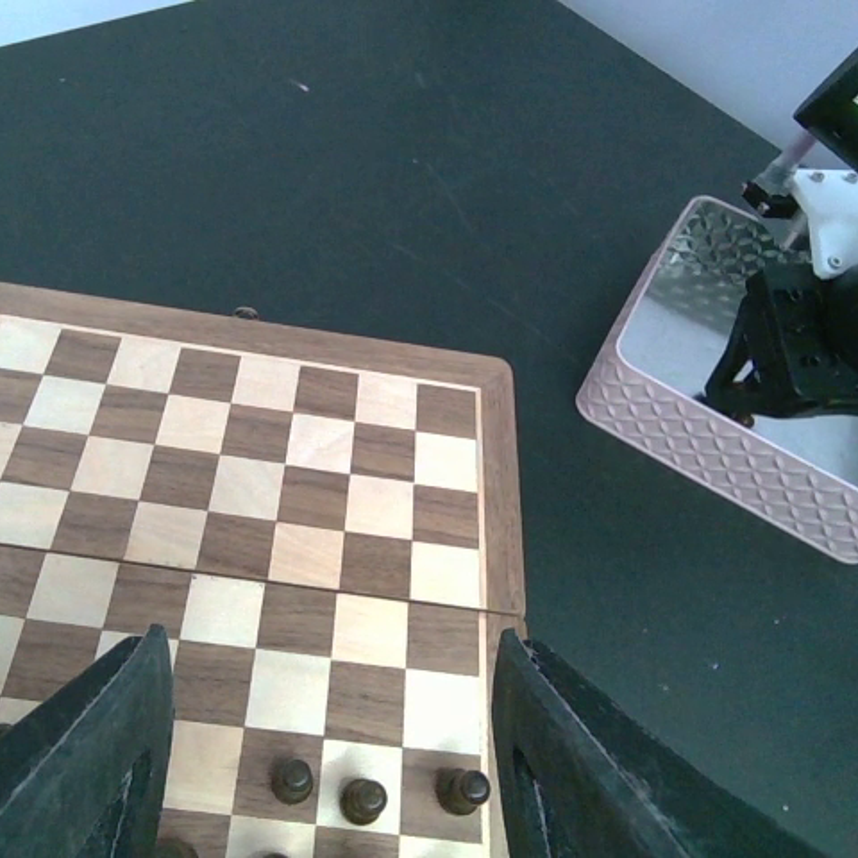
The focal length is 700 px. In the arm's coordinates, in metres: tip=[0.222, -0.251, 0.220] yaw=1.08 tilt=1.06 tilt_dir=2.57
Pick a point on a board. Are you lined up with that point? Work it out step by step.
Board: at (104, 469)
Spot straight below the gripper: (267, 822)
Gap right in the image ≈ -0.081 m
Gap up in the image ≈ 0.138 m
Image right, in the arm's axes = (cos(yaw), sin(yaw)) = (cos(1.08), sin(1.08)) = (0.471, 0.882)
Image up, in the arm's axes = (-sin(yaw), cos(yaw)) = (-0.882, 0.471)
Move = gap right · image right + gap up · image up = -0.081 · (0.471, 0.882) + 0.138 · (-0.882, 0.471) = (-0.160, -0.006) m
Goal = tip + move = (0.222, -0.251) + (-0.160, -0.006) = (0.062, -0.257) m
Distance to move = √((-0.160)² + (-0.006)²) = 0.160 m
Lined up (within 0.02 m)? 0.160 ≥ 0.02, so no
